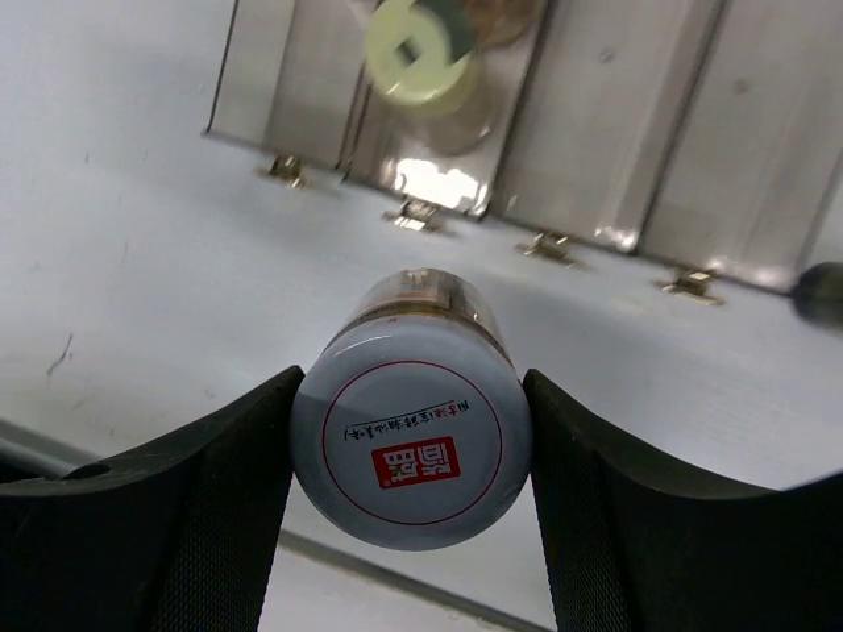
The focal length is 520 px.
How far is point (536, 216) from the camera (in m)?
0.327
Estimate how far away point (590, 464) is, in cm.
8.3
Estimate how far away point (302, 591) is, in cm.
39.0
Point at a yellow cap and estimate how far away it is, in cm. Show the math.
Pixel: (423, 65)
Edge pixels: (366, 58), (477, 58)
Span in pixels = 477 - 366 = 111 px
Real span ~ 4.7 cm
Depth = focal length * real span / span in pixels = 520 * 4.7 / 111 = 22.0 cm
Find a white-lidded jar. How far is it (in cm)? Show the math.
Pixel: (411, 431)
Edge pixels: (294, 462), (513, 373)
Span in pixels = sqrt((513 - 294)**2 + (462 - 373)**2) = 236 px
Real span ~ 5.8 cm
Depth = focal length * real span / span in pixels = 520 * 5.8 / 236 = 12.8 cm
